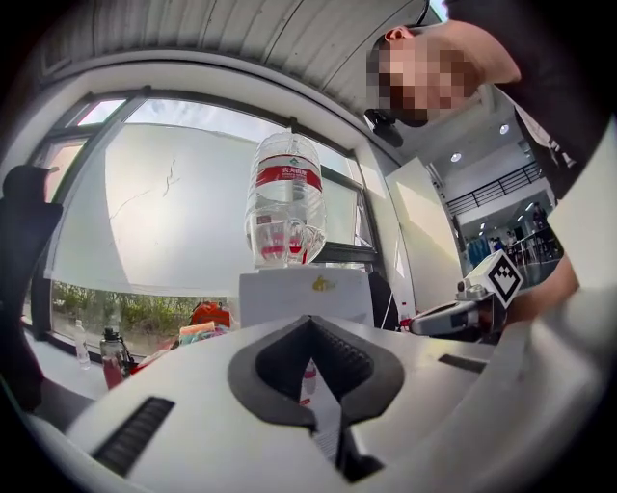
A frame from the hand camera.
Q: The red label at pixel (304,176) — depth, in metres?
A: 0.365 m.
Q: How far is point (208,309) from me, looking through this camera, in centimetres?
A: 54.0 cm.
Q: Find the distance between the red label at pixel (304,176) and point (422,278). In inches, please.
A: 48.4 in.
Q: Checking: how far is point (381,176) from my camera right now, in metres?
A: 1.408 m.
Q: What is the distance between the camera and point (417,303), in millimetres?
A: 1005 mm.
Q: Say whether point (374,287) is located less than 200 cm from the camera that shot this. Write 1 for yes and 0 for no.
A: 1
